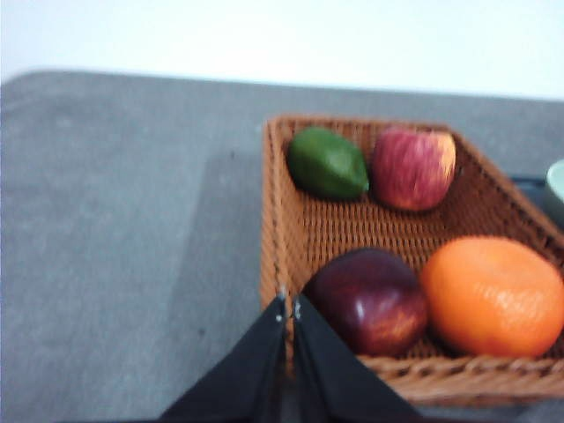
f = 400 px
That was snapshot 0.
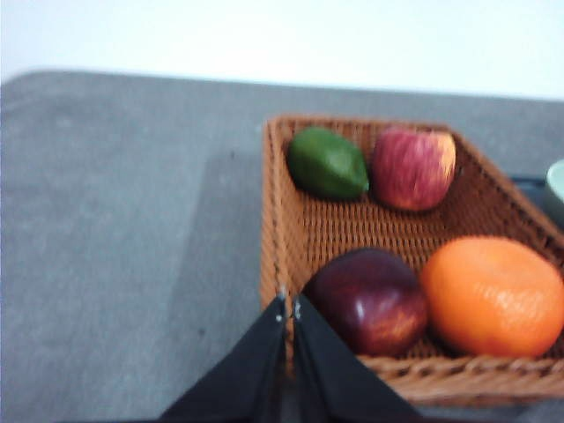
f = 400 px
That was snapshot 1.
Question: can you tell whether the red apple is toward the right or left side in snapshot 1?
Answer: Right

